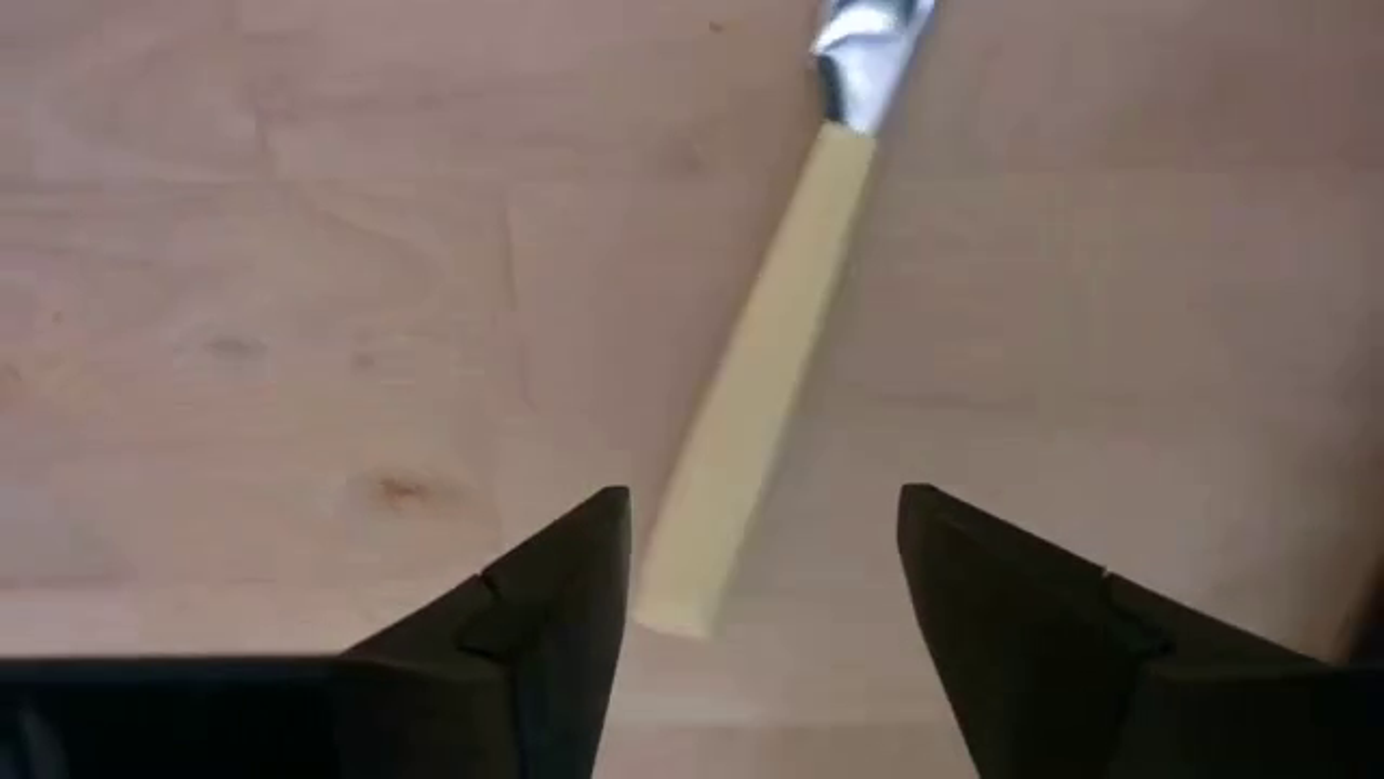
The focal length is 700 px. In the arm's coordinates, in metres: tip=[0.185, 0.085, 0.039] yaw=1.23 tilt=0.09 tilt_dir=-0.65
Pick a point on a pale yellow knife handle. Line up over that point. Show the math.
Pale yellow knife handle: pixel (723, 468)
Going straight down, the gripper lands at: (750, 394)
Offset right in the picture ≈ -0.005 m
Offset up in the picture ≈ -0.019 m
Picture right, in the arm's axes = (cos(yaw), sin(yaw)) = (cos(1.23), sin(1.23)) = (0.334, 0.942)
Picture up, in the arm's axes = (-sin(yaw), cos(yaw)) = (-0.942, 0.334)
Move = offset right × picture right + offset up × picture up = -0.005 × (0.334, 0.942) + (-0.019) × (-0.942, 0.334) = (0.016, -0.011) m
Goal = tip + move = (0.185, 0.085) + (0.016, -0.011) = (0.201, 0.074) m
Distance to move = √(0.016² + (-0.011)²) = 0.019 m
Lined up before the move (within 0.02 m)? 0.019 < 0.02, so yes
